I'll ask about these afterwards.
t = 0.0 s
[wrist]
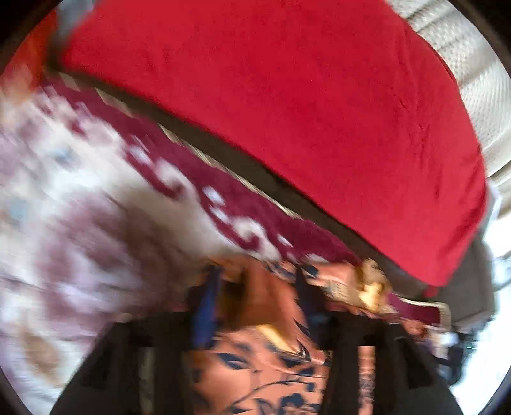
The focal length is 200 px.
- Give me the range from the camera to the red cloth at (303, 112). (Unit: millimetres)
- 220 mm.
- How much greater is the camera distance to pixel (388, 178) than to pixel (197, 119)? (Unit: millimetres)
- 55 mm.
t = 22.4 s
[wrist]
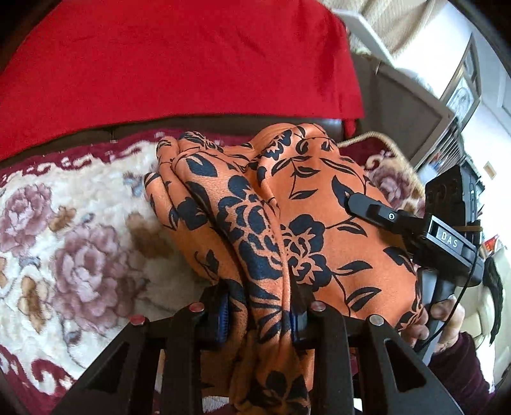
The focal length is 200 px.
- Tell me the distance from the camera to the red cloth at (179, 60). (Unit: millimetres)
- 294 mm.
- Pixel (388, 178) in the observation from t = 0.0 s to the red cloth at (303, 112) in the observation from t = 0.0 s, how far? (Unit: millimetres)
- 178 mm.
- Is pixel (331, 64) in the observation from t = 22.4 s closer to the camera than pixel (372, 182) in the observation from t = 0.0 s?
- No.
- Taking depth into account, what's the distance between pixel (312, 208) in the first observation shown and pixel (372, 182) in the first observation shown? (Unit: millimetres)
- 110 mm.
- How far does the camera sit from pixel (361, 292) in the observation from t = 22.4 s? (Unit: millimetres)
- 120 mm.
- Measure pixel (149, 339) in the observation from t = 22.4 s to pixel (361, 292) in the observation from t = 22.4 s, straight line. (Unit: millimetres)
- 134 mm.
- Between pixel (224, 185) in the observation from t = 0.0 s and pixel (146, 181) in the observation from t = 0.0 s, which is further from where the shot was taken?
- Pixel (224, 185) in the observation from t = 0.0 s.
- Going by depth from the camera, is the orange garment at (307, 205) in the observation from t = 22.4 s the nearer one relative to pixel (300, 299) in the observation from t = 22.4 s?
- No.
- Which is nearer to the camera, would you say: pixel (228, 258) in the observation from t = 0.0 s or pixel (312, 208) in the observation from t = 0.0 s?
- Pixel (228, 258) in the observation from t = 0.0 s.
